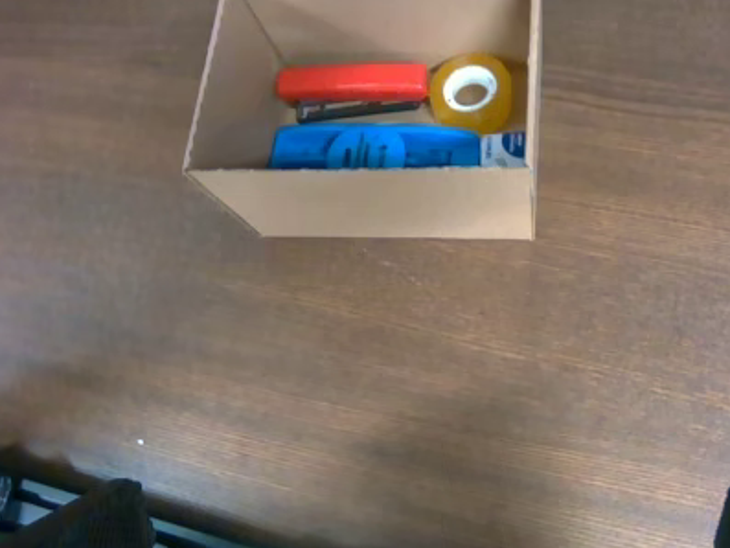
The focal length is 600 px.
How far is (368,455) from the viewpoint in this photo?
1.215 feet

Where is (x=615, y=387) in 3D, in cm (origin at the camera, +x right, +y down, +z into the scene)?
(15.0, 6.8, 34.0)

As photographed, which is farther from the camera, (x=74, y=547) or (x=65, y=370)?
(x=65, y=370)

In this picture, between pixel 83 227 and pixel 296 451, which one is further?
pixel 83 227

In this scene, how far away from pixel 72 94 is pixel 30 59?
2.51 inches

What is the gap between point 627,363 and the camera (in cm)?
34.2

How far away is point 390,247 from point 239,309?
11.3 cm

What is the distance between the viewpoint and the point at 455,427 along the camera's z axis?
36.0 centimetres

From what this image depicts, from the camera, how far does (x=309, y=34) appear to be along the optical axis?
421 millimetres

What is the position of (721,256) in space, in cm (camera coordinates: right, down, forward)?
(22.0, -1.1, 34.4)

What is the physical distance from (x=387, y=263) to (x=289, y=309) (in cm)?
7.3

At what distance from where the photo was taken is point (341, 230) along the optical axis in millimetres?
408

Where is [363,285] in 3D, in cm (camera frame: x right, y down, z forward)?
(0.0, 0.8, 40.5)

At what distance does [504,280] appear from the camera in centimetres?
37.9

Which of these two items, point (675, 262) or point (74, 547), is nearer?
point (74, 547)

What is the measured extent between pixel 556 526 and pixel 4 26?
61.4 centimetres

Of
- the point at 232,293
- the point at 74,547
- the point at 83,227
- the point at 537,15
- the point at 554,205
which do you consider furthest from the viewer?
the point at 83,227

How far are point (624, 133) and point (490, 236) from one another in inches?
4.58

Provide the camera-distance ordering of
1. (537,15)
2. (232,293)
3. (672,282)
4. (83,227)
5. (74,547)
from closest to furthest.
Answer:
(74,547) < (537,15) < (672,282) < (232,293) < (83,227)

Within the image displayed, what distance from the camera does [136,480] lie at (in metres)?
0.41

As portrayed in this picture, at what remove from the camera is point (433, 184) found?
315 mm

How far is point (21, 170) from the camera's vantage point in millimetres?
518

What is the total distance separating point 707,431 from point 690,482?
0.03 meters
